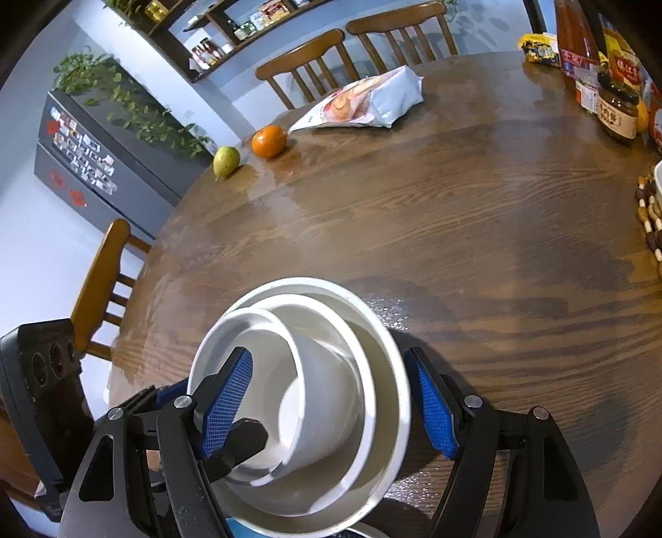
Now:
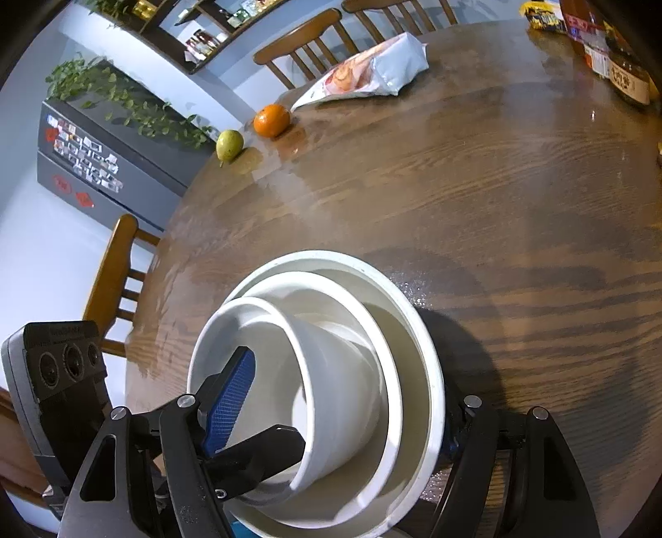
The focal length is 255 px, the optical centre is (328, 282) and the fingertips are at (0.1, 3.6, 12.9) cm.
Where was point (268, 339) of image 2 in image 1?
[264, 343]
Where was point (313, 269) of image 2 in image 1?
[304, 293]
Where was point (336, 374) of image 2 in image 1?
[324, 379]
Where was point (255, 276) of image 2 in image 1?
[254, 294]
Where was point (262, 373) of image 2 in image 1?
[258, 372]
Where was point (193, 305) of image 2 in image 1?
[184, 315]
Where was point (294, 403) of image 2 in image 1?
[281, 403]
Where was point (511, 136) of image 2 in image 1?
[492, 175]
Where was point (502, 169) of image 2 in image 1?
[480, 207]
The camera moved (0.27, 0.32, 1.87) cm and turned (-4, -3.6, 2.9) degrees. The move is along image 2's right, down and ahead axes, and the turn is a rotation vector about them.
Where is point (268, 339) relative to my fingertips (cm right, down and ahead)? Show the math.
Match in image 1: (264, 343)
Lens distortion: too large to triangulate
Depth ≈ 13.4 cm
Right of the camera ≈ -3.3 cm
Down from the camera ≈ 3.1 cm
From the fingertips = (right, down, depth) - fingertips = (-3.3, 3.1, 13.4) - (0.1, 3.6, 12.9) = (-3.4, -0.5, 0.5) cm
Between the fingers? maybe
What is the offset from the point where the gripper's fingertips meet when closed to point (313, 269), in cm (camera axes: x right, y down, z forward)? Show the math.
Match in image 1: (304, 293)
Lens distortion: small
Corrected for the turn = (304, 293) rotated by (4, 3.6, -2.9) degrees = (320, 276)
Disparity in x = 320 - 313 = 7 px, too small to triangulate
Depth ≈ 12.0 cm
Right of the camera = (x - centre x) · depth / focal length = (313 - 328) · 12.0 / 255 = -0.7 cm
Down from the camera = (y - centre y) · depth / focal length = (269 - 282) · 12.0 / 255 = -0.6 cm
From the fingertips = (right, down, depth) - fingertips = (-0.7, -0.6, 12.0) - (0.1, 3.6, 12.9) = (-0.8, -4.2, -0.9) cm
Between the fingers? no
